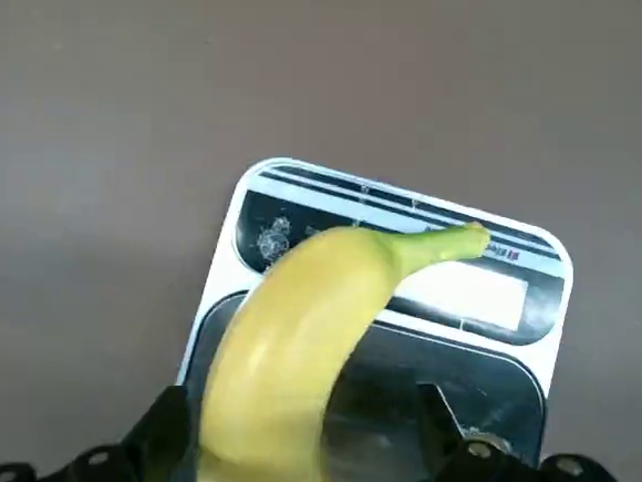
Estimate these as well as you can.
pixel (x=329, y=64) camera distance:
0.22 m
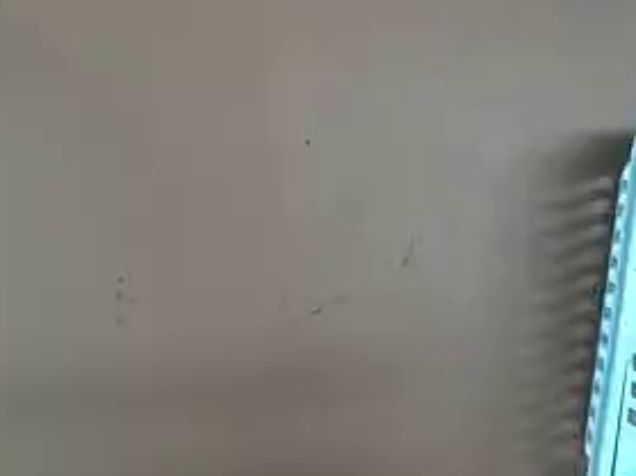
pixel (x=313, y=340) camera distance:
0.60 m
